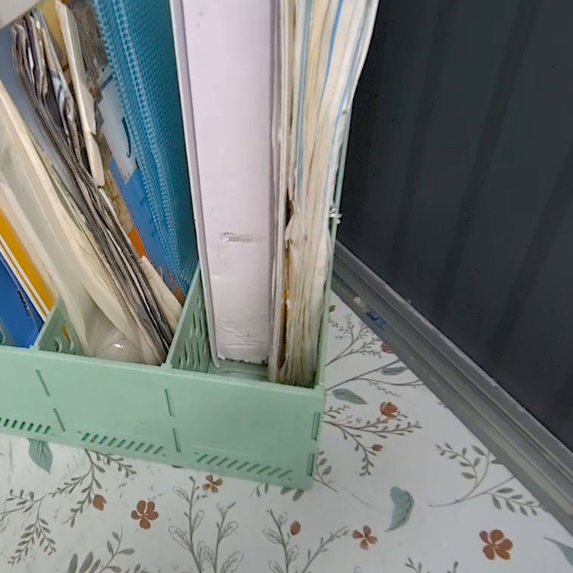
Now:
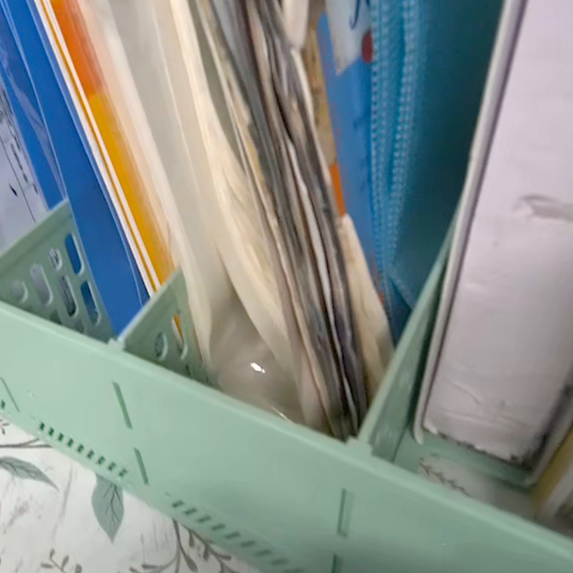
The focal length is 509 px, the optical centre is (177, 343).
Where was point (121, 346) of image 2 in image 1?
[37, 348]
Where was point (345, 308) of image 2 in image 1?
[153, 301]
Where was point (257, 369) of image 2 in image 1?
[118, 346]
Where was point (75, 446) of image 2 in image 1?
[10, 423]
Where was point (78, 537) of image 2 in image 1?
[26, 477]
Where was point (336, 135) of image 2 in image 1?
[131, 213]
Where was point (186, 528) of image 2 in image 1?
[93, 451]
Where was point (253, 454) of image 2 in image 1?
[121, 386]
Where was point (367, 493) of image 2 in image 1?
[175, 386]
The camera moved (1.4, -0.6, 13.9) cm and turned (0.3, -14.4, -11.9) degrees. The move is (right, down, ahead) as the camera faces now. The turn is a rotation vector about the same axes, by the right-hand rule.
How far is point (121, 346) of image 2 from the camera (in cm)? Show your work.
Match in image 1: (37, 348)
Lens distortion: small
With the camera's turn undone = (37, 348) rotated by (-0.3, 14.4, 11.9) degrees = (169, 335)
Disparity in x = 169 - 121 = 48 px
Pixels from centre = 169 - 177 = -8 px
Depth = (focal length * move right - pixels from centre * move ahead) / disparity = (509 * 1.4 - (-8) * 13.9) / 48 = (712.6 - (-111.2)) / 48 = 823.8 / 48 = 17.2 cm
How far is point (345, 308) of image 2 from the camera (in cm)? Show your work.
Match in image 1: (153, 301)
Lens distortion: small
With the camera's turn undone = (153, 301) rotated by (-0.3, 14.4, 11.9) degrees = (291, 312)
Disparity in x = 291 - 345 = -54 px
Pixels from centre = 291 - 177 = 114 px
Depth = (focal length * move right - pixels from centre * move ahead) / disparity = (509 * 1.4 - 114 * 13.9) / (-54) = (712.6 - 1584.6) / (-54) = -872 / (-54) = 16.1 cm
